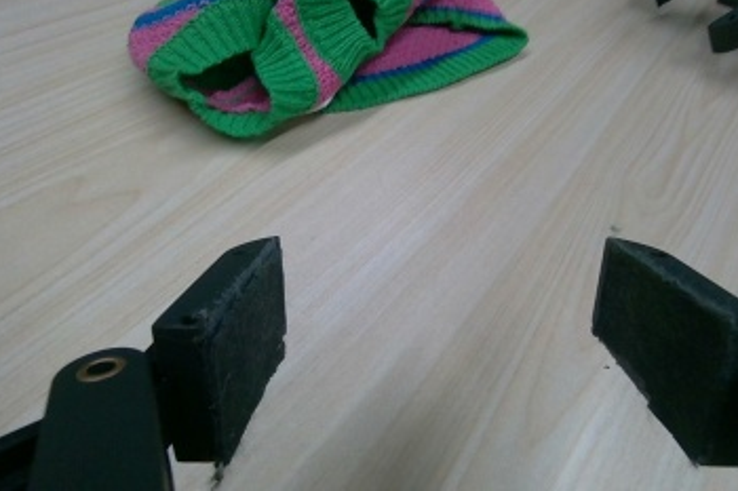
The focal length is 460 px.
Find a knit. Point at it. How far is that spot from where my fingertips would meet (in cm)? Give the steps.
Where the fingertips would meet: pixel (439, 268), depth ≈ 11.4 cm
Knit: pixel (264, 53), depth ≈ 20.0 cm
Ahead = object depth − fingertip depth = 20.0 − 11.4 = 8.6 cm
Right of the fingertips ≈ -6.9 cm
Down from the fingertips ≈ -8.9 cm
Distance = √(ahead² + right² + down²) = √(8.6² + (-6.9)² + (-8.9)²) = 14.2 cm
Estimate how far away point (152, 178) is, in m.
0.18
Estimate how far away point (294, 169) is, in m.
0.20
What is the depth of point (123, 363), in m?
0.07
